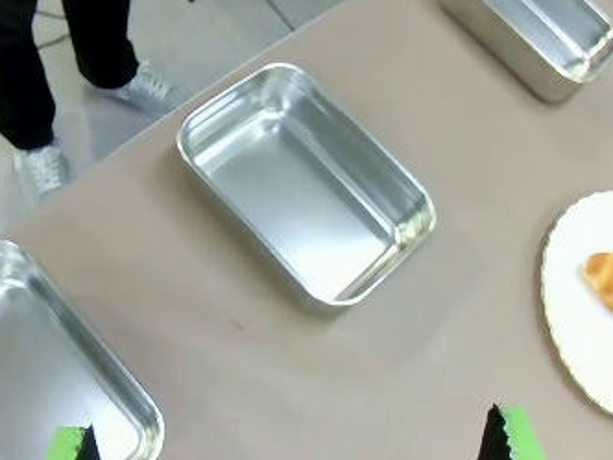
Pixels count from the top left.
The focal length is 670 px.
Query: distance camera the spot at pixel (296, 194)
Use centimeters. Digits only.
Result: 54.2
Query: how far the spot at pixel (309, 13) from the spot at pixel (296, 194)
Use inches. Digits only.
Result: 54.6
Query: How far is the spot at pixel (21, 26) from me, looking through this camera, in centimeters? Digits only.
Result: 103.1
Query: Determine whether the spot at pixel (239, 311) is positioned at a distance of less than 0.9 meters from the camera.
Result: Yes
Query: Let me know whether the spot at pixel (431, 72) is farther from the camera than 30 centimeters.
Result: Yes
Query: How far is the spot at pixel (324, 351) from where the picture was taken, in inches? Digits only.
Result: 19.7
